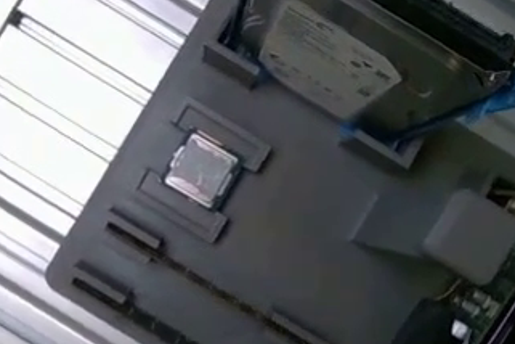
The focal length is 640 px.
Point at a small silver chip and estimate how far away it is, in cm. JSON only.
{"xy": [202, 167], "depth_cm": 35.7}
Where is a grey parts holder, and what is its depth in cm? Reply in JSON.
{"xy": [212, 245], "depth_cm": 36.9}
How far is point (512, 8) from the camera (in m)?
0.371
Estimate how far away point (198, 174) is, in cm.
35.7
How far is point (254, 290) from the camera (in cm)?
36.9
